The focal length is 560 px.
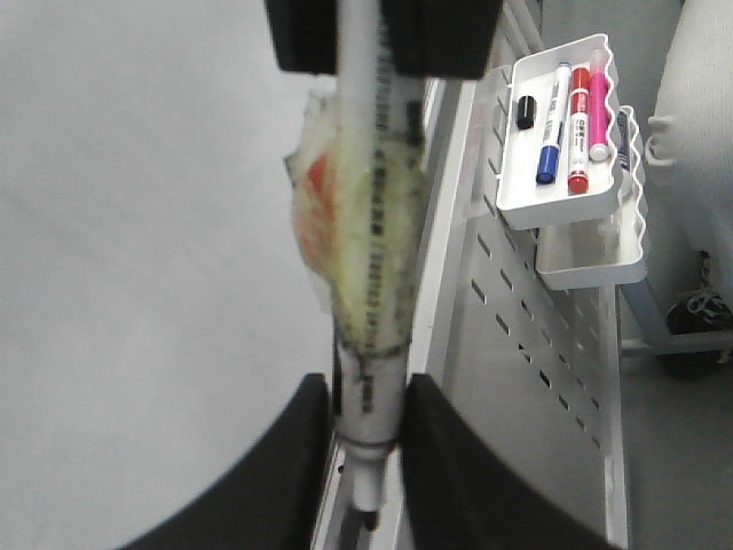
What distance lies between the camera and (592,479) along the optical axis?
0.514 m

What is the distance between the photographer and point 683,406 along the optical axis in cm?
100.6

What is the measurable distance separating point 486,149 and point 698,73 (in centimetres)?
29.8

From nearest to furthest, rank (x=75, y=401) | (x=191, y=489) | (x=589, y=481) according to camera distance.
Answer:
1. (x=75, y=401)
2. (x=191, y=489)
3. (x=589, y=481)

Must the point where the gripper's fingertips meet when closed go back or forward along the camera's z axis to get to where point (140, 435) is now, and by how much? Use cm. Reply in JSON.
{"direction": "forward", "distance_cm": 5.7}

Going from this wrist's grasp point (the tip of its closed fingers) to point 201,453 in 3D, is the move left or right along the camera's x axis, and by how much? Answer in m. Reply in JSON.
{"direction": "left", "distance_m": 0.055}

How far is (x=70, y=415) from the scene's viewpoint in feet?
0.523

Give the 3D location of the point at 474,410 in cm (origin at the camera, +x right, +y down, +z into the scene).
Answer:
(6.6, 9.8, 34.9)

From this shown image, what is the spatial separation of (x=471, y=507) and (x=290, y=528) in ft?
0.072

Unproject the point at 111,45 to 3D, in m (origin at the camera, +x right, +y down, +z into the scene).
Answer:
(-0.087, -0.070, 0.193)

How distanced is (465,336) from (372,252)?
10.89 inches

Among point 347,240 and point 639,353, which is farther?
point 639,353

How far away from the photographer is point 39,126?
0.551 ft

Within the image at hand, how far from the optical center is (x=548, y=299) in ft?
1.694

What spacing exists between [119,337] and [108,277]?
0.73 inches

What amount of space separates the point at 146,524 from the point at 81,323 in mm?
62

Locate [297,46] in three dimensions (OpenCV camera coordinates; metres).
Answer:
(-0.011, -0.033, 0.092)

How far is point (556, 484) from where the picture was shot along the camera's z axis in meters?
0.439

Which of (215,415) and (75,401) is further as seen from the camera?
(215,415)

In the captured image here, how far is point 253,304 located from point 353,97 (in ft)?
0.474

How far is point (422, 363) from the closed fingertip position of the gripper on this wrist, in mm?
181

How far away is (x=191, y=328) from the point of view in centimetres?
19.6

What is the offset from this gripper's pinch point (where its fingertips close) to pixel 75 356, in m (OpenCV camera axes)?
(-0.083, -0.003, 0.047)

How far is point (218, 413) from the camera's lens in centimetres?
19.7

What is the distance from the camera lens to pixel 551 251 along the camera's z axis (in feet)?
1.661

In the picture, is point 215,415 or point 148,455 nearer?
point 148,455

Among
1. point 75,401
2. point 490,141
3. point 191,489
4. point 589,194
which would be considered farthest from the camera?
point 490,141
